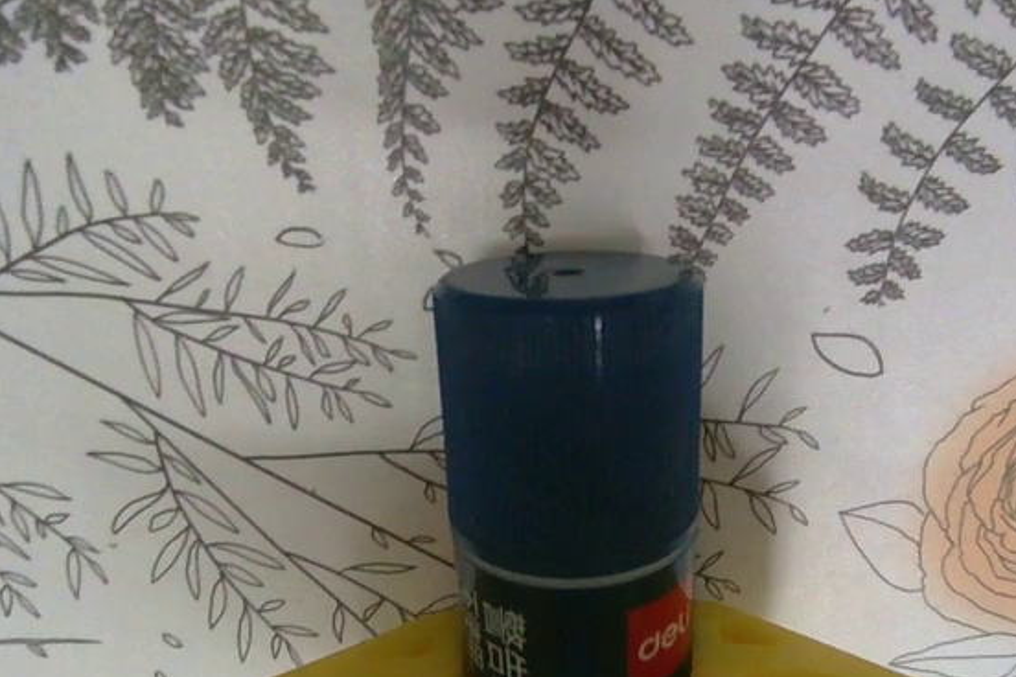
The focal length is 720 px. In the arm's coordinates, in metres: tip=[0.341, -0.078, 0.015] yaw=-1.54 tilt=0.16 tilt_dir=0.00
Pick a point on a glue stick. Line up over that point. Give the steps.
Glue stick: at (571, 490)
Going straight down, the gripper lands at: (575, 642)
Offset right in the image: about 0.000 m
Offset up in the image: about 0.032 m
Image right, in the arm's axes = (cos(yaw), sin(yaw)) = (cos(-1.54), sin(-1.54)) = (0.031, -1.000)
Image up, in the arm's axes = (-sin(yaw), cos(yaw)) = (1.000, 0.031)
Move = offset right * image right + offset up * image up = 0.000 * (0.031, -1.000) + 0.032 * (1.000, 0.031) = (0.032, 0.001) m
New position = tip + move = (0.341, -0.078) + (0.032, 0.001) = (0.373, -0.077) m
Distance to move = sqrt(0.032^2 + 0.001^2) = 0.032 m
Lined up already (within 0.02 m)? 0.032 >= 0.02, so no
